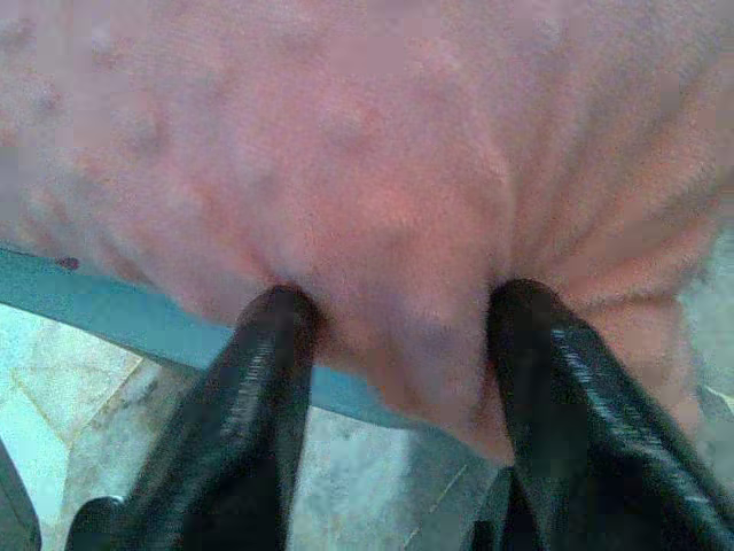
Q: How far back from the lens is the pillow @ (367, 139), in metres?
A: 0.079m
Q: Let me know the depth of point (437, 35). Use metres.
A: 0.077m
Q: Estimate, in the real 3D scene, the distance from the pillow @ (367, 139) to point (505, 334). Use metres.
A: 0.043m
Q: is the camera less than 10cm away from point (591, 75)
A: Yes
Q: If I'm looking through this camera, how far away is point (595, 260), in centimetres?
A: 9.6cm
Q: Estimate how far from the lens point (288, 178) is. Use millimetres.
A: 84mm
